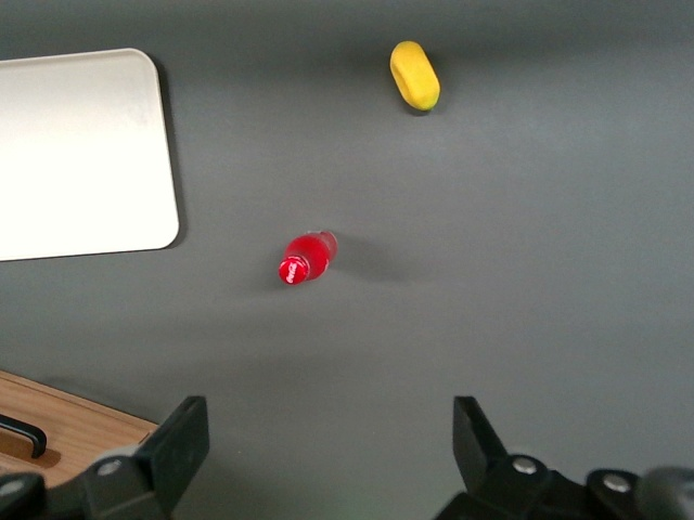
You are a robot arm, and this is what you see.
**Give an estimate of the distance between the spot at pixel x=360, y=459 and the spot at pixel x=298, y=327. (Unit: meters)**
0.234

**How far off is the spot at pixel x=319, y=108 from the spot at pixel x=418, y=459? (Unit: meters)**
0.542

**What's the z-distance of the spot at pixel x=658, y=63 from the camera? (Unit: meters)**
0.542

**How far does the camera sit from the spot at pixel x=39, y=121? (Unit: meters)**
0.572

